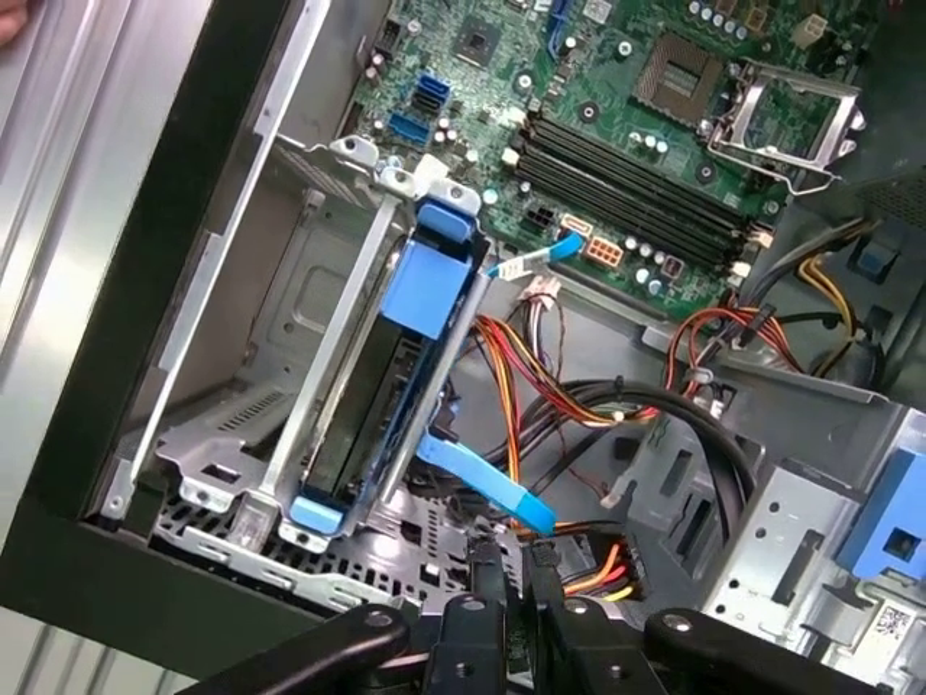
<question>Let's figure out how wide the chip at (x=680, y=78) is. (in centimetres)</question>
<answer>4.0</answer>
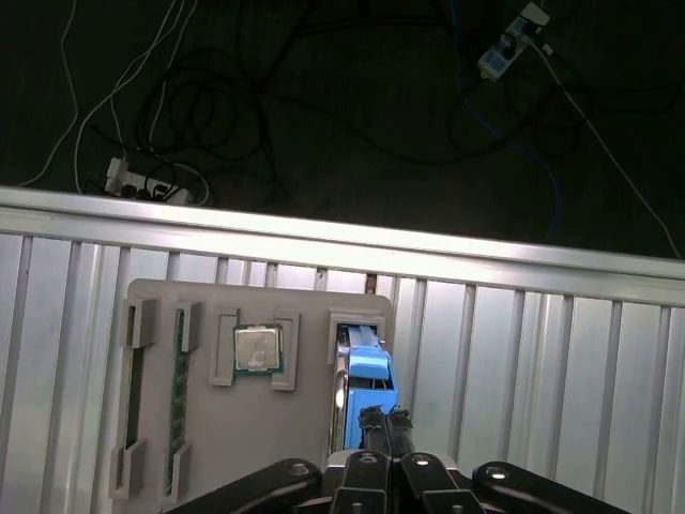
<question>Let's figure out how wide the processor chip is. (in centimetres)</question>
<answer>3.5</answer>
